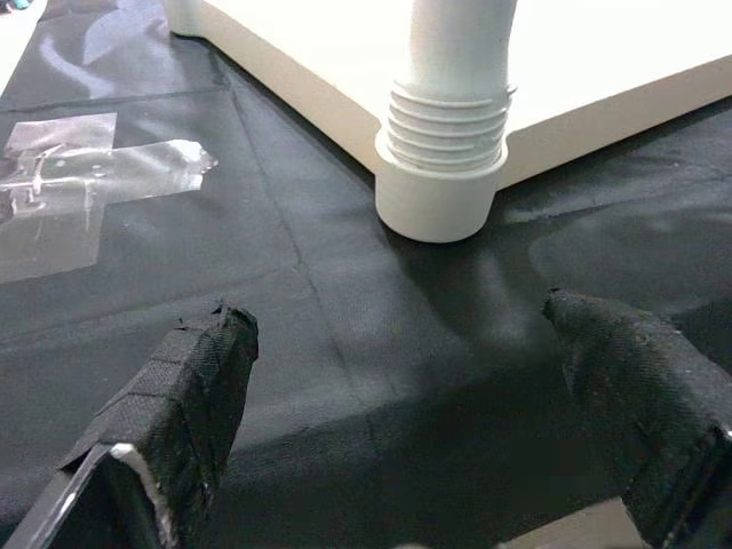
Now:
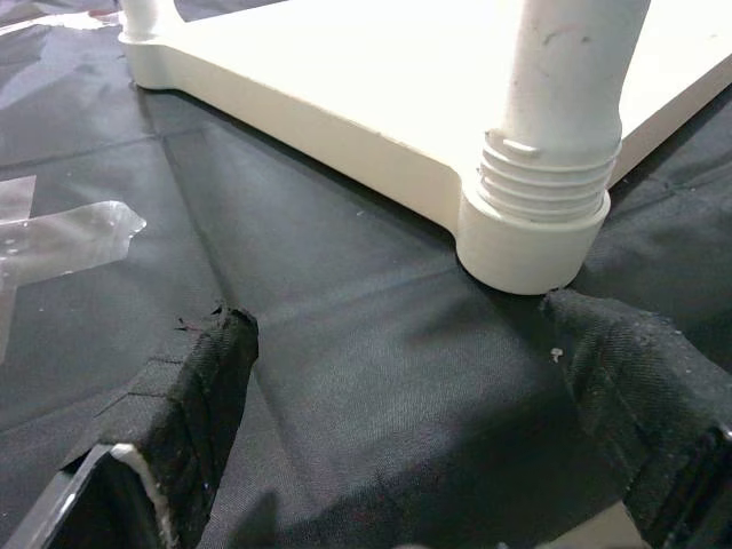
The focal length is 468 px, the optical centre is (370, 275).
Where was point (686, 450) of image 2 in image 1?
on the gripper
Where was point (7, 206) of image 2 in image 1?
[93, 137]
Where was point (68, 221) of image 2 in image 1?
[147, 154]
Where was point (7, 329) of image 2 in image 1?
[97, 238]
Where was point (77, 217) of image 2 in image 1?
[154, 151]
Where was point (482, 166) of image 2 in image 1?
moved
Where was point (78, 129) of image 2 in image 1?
[153, 75]
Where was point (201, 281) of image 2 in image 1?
[267, 215]
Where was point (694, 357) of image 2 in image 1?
on the gripper
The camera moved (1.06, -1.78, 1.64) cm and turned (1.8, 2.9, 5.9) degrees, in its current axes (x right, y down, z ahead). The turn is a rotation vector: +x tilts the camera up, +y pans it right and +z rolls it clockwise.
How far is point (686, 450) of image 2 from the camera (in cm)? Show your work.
Match in image 1: it moves with the camera, so can't triangulate
Estimated depth ~ 6.6 cm
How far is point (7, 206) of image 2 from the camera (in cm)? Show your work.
Match in image 1: (93, 137)
Lens distortion: small
With the camera's turn undone = (93, 137) rotated by (-1.8, -2.9, -5.9) degrees = (50, 180)
Parallax in x = 50 - 7 = 43 px
Pixels from centre = 50 - 370 = -320 px
Depth = (focal length * move right - pixels from centre * move ahead) / parallax = (468 * 1.06 - (-320) * 1.64) / 43 = (496.08 - (-524.8)) / 43 = 1020.88 / 43 = 23.7 cm
